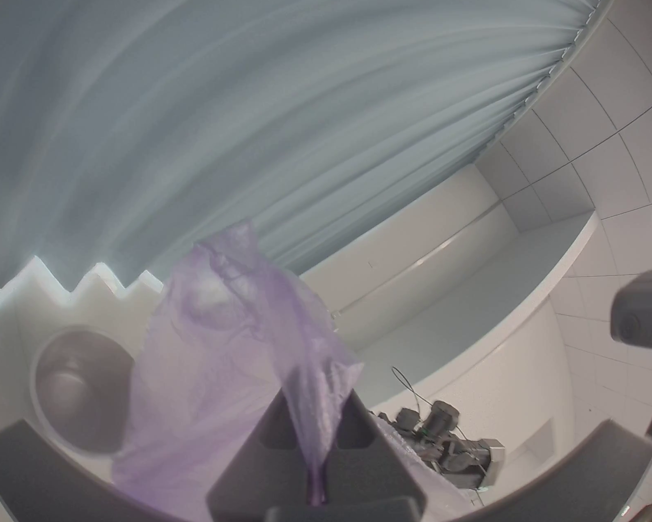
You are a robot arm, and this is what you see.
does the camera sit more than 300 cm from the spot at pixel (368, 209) nope
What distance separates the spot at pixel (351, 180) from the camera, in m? 0.834 m
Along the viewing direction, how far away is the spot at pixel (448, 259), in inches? 79.5 in
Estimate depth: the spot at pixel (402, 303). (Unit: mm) 2146 mm
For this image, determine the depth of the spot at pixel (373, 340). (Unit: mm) 2227 mm
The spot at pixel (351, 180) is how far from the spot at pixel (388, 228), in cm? 134.4 cm
